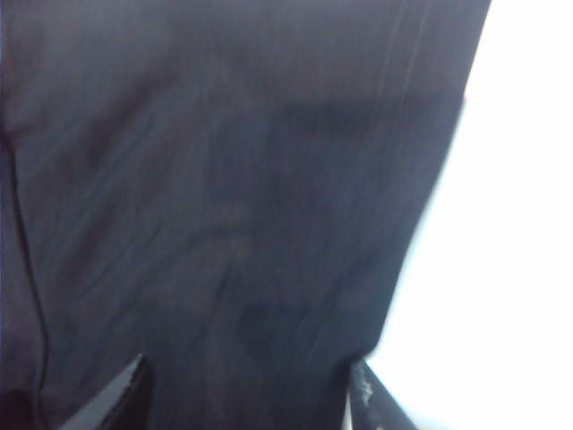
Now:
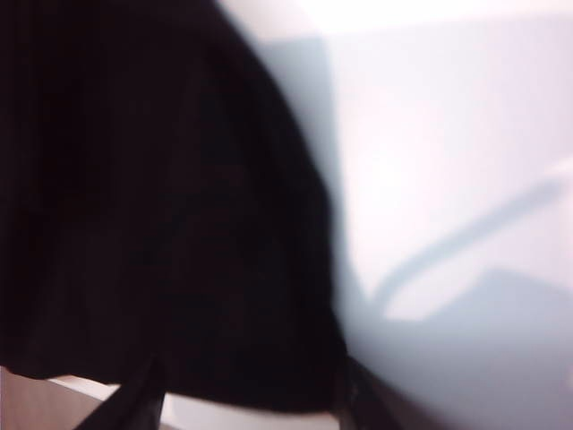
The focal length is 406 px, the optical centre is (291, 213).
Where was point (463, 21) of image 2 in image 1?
out of view
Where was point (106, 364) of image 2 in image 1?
out of view
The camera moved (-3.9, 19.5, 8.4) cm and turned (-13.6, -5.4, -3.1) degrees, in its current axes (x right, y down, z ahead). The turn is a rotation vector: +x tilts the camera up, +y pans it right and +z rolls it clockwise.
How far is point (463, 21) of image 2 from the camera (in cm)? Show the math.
Same point in image 1: out of view, so can't triangulate
Estimated depth ≈ 8.1 cm
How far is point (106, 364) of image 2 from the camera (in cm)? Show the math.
Same point in image 1: out of view, so can't triangulate
Estimated depth ≈ 16.4 cm
